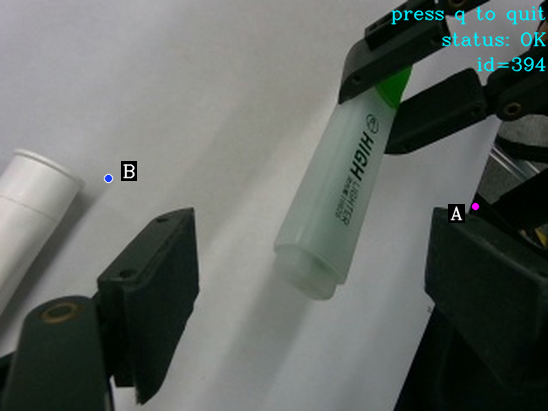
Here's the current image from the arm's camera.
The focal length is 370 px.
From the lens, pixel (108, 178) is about 0.165 m away.
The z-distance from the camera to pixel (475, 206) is 0.240 m.
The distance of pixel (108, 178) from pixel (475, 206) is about 0.219 m.
